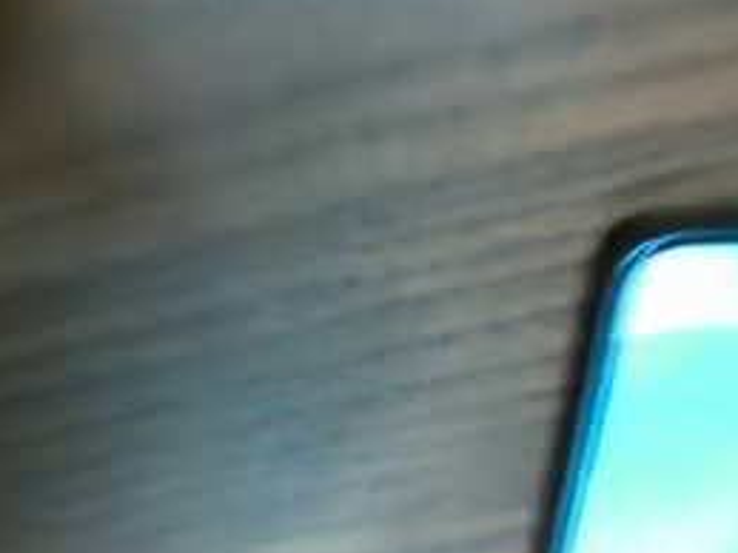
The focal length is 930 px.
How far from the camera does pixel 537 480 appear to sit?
0.513 ft

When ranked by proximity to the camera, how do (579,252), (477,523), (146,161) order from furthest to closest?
(477,523) > (579,252) > (146,161)

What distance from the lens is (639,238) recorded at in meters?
0.138

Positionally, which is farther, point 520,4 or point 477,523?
point 477,523

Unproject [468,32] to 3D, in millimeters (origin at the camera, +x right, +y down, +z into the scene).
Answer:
(13, -30, 118)

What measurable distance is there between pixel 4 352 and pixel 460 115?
67 millimetres

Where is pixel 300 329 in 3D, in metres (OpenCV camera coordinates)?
(-0.009, 0.008, 0.132)

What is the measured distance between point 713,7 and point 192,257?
3.03 inches

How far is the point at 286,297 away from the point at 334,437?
0.026m

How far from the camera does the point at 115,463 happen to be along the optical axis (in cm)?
13.5

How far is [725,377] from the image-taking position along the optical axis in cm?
14.4

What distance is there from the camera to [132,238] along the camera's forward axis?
12.0cm

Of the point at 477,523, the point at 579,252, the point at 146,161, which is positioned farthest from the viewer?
the point at 477,523

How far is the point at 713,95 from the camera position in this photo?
130mm

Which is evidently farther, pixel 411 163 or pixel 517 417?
pixel 517 417

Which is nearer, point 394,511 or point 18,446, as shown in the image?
point 18,446

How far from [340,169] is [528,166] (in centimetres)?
2.6

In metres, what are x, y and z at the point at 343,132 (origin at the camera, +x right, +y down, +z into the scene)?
(-0.003, -0.018, 0.120)

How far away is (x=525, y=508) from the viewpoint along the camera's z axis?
0.159 m

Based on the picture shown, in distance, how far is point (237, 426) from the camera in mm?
137

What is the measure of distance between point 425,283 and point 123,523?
0.191 feet

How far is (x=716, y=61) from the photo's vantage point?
128 mm
